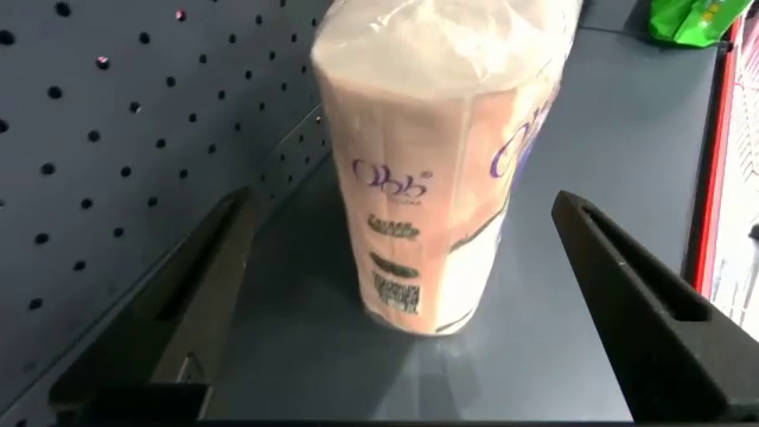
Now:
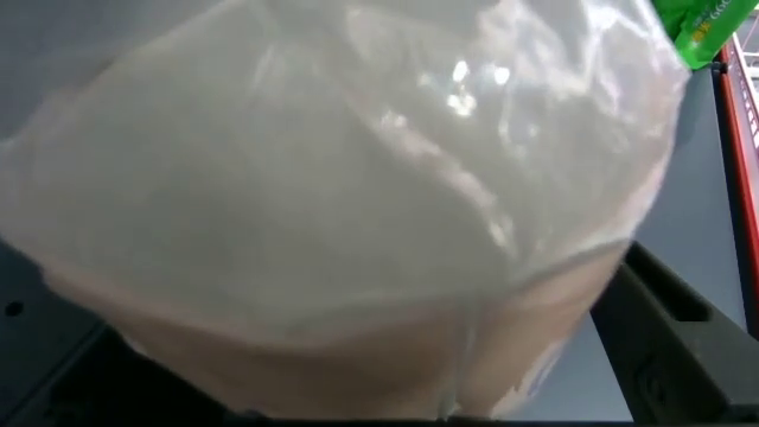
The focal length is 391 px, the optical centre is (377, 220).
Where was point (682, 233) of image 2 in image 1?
[651, 173]
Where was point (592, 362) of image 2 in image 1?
[562, 252]
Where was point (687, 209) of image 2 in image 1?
[659, 157]
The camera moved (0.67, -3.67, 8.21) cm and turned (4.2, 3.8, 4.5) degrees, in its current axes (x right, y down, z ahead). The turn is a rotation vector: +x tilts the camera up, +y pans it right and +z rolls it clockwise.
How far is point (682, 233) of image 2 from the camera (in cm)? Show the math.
Same point in image 1: (651, 173)
Lens distortion: small
With the camera's turn undone = (651, 173) rotated by (-4.2, -3.8, -4.5) degrees = (609, 184)
Shift in x = 609 - 682 = -73 px
Pixels from centre = 609 - 377 = 232 px
Depth = (focal length · move right - pixels from centre · move ahead) / shift = (391 · 0.67 - 232 · 8.21) / (-73) = (261.97 - 1904.72) / (-73) = -1642.75 / (-73) = 22.5 cm
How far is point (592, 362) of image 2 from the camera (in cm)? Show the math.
Same point in image 1: (562, 252)
Lens distortion: small
With the camera's turn undone = (562, 252) rotated by (-4.2, -3.8, -4.5) degrees = (535, 266)
Shift in y = 266 - 362 = -96 px
Pixels from centre = 266 - 220 = 46 px
Depth = (focal length · move down - pixels from centre · move ahead) / shift = (391 · (-3.67) - 46 · 8.21) / (-96) = (-1434.97 - 377.66) / (-96) = -1812.63 / (-96) = 18.9 cm
